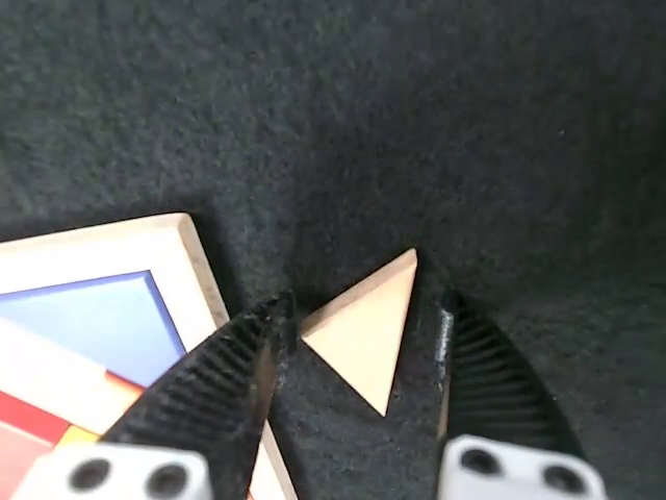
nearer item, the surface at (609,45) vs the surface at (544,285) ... the surface at (609,45)
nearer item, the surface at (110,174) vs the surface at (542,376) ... the surface at (110,174)
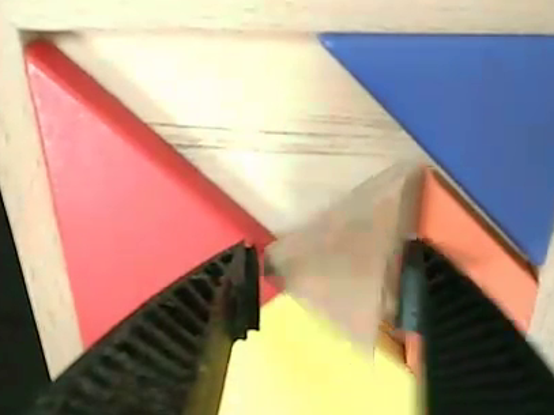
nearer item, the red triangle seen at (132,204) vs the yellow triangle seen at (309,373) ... the red triangle
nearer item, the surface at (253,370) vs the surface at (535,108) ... the surface at (535,108)
